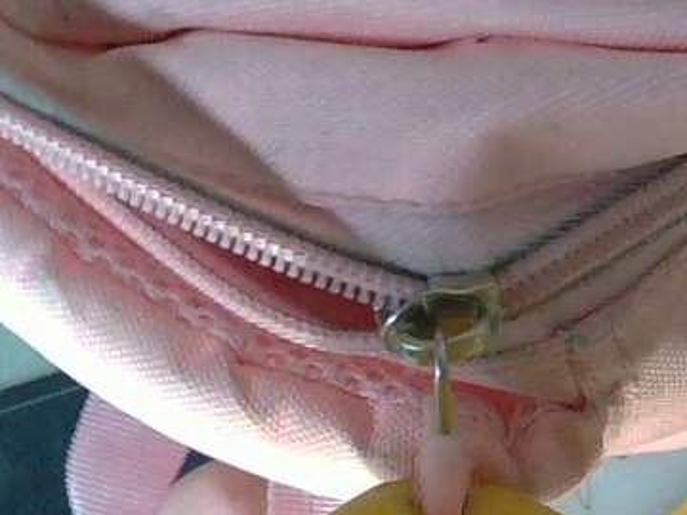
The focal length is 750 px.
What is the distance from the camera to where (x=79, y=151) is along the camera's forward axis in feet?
0.328

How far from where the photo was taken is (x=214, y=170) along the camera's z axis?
10.0 cm

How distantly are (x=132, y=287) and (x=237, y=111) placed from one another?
30mm

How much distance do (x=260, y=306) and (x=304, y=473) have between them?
26 mm

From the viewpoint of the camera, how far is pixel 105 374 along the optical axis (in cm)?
11.1

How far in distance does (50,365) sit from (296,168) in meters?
0.267

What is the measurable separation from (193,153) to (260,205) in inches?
0.44

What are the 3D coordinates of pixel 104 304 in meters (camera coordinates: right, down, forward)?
(-0.033, 0.007, 0.109)

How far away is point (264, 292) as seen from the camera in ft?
0.345

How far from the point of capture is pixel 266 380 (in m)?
0.109

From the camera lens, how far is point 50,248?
109 millimetres

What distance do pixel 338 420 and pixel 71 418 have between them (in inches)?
8.92

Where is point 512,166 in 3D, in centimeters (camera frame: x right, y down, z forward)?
(2.1, -1.1, 9.1)

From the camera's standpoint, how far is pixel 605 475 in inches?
8.24

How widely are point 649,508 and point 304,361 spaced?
0.463ft

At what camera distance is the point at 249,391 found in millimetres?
109

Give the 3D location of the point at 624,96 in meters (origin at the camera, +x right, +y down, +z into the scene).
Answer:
(0.035, -0.020, 0.090)

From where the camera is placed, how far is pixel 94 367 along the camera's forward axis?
0.365ft
